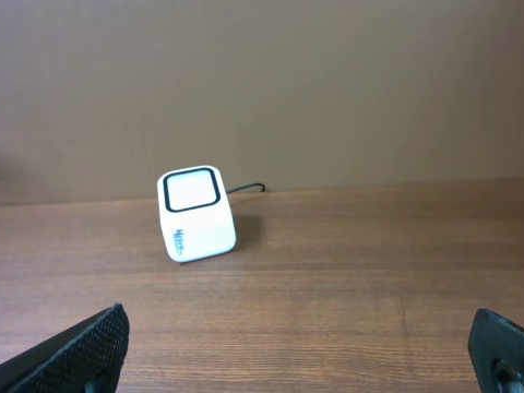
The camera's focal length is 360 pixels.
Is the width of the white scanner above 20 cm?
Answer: Nope.
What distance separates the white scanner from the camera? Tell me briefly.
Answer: It's roughly 44.8 cm from the lens.
